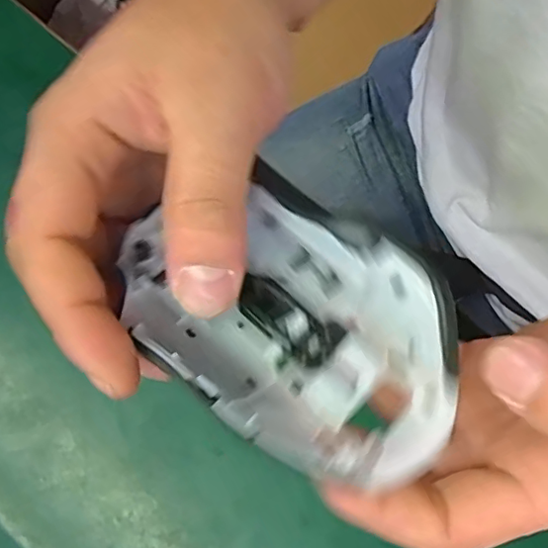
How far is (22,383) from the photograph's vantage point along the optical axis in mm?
346

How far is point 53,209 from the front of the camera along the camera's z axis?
16.2 cm

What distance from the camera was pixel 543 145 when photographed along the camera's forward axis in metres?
0.28

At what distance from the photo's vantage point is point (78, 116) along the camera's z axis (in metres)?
0.17

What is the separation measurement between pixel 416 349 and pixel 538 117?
0.16 m

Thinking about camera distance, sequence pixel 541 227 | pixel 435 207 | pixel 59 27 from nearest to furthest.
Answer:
1. pixel 541 227
2. pixel 435 207
3. pixel 59 27

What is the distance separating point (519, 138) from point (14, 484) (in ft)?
1.10

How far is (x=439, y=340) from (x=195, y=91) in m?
0.10

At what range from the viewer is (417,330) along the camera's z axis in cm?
17.0

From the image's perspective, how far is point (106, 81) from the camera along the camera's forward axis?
0.559ft

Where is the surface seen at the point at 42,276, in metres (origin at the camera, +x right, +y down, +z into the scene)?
(-0.065, 0.001, 0.159)

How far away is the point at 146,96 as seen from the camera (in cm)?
17.6

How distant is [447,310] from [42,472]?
10.58 inches

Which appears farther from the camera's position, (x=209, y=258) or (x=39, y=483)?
(x=39, y=483)

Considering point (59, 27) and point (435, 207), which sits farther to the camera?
point (59, 27)

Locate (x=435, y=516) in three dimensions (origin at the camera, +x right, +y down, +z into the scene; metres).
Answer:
(0.048, 0.072, 0.168)

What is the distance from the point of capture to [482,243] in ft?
1.19

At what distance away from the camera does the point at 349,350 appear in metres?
0.18

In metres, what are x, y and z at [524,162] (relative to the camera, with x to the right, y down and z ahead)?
(0.130, -0.058, 0.294)

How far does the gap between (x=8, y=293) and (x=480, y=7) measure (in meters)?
0.32

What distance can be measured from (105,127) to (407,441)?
129 millimetres

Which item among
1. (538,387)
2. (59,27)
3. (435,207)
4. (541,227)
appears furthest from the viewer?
(59,27)

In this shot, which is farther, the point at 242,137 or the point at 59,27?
the point at 59,27
